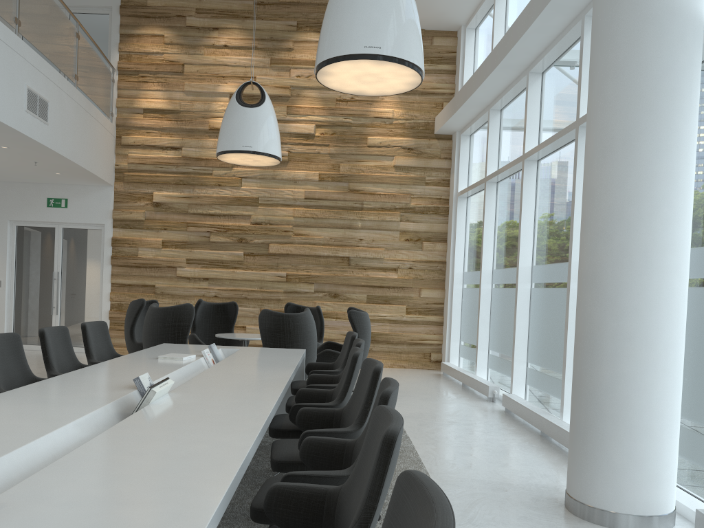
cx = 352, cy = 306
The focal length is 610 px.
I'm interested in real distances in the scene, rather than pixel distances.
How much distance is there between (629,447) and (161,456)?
281 cm

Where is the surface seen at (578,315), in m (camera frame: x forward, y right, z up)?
(4.02, 1.49, -0.06)

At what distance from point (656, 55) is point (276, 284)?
826 centimetres

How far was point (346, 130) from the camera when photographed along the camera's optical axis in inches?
436

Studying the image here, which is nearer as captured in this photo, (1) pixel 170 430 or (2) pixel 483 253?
(1) pixel 170 430

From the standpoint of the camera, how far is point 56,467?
208 centimetres

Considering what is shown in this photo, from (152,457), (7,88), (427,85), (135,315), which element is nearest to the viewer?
(152,457)

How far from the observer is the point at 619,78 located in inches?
147

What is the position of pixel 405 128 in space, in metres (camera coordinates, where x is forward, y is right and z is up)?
(11.07, 0.97, 3.23)

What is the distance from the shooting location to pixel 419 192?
11087 millimetres

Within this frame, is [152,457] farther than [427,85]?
No

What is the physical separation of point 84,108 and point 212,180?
8.07 feet

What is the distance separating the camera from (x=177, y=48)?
1108 cm

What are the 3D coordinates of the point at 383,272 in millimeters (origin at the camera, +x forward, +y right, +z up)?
(11132, 584, 614)

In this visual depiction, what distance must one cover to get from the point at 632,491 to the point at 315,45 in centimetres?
970

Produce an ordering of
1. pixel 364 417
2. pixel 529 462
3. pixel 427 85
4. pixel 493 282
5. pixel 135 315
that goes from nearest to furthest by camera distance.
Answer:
pixel 364 417
pixel 529 462
pixel 135 315
pixel 493 282
pixel 427 85

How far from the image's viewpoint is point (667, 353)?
3.69 m

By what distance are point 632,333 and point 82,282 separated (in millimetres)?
10222

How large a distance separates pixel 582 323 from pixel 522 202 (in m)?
4.04

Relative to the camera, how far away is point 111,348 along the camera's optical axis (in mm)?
6122

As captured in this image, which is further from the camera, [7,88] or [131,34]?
[131,34]

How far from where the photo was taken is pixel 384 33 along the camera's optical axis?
14.7 ft

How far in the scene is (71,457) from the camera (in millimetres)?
2203
